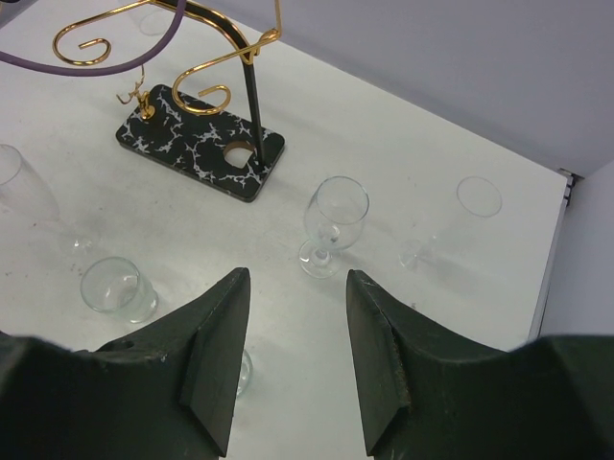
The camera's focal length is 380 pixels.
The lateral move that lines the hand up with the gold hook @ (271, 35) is 32 mm to the left.
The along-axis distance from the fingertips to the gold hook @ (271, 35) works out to 323 mm.
